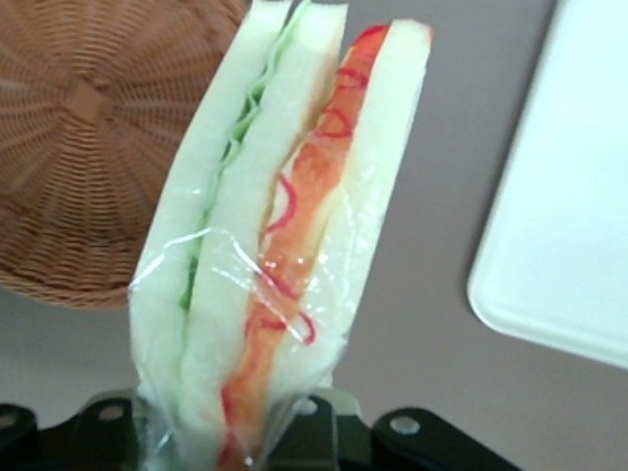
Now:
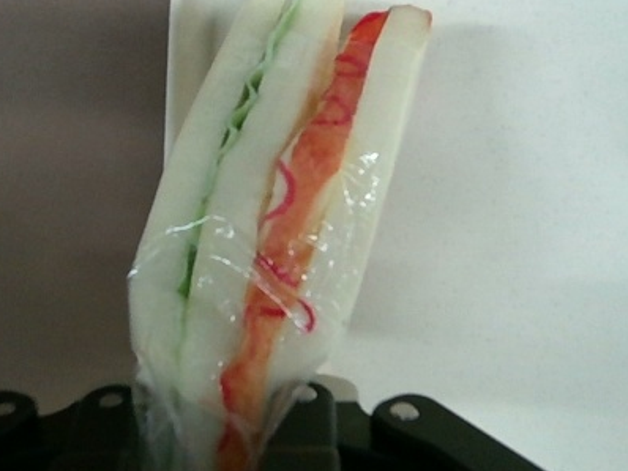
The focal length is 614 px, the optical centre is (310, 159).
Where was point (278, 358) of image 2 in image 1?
moved
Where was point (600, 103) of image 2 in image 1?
out of view
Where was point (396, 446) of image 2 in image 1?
on the gripper
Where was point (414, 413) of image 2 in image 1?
on the gripper
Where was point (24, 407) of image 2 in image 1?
on the gripper
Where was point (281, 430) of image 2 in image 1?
on the gripper
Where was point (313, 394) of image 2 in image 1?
on the gripper
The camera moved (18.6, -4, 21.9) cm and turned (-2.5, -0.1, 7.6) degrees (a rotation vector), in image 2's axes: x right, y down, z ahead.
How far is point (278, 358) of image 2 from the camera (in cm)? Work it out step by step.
Match in image 1: it moved, so can't triangulate
Depth ≈ 10.8 cm
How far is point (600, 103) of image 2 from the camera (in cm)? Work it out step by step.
Match in image 1: out of view, so can't triangulate
Depth ≈ 19.2 cm
